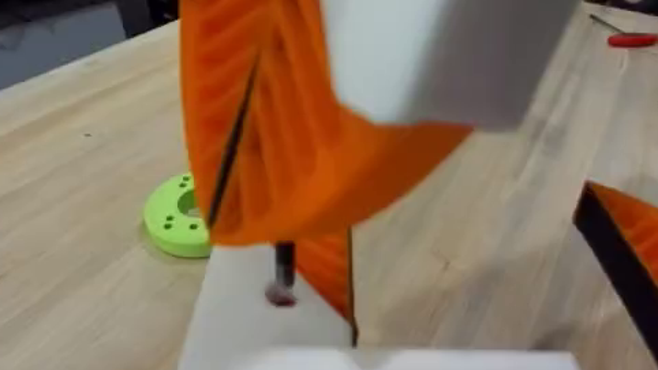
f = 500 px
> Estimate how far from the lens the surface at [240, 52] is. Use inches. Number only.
5.0
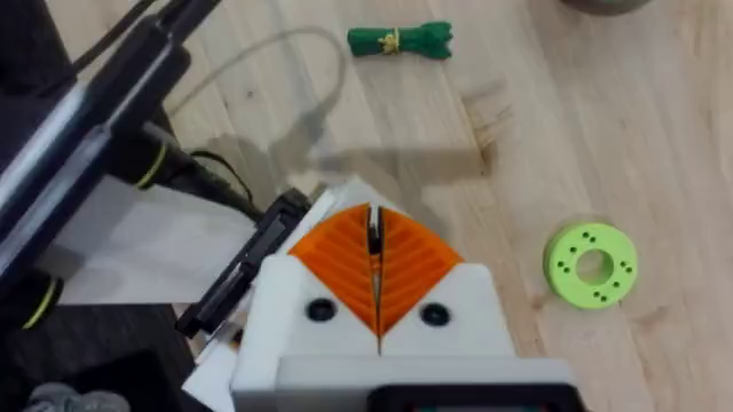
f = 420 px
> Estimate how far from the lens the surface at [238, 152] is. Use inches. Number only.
17.0
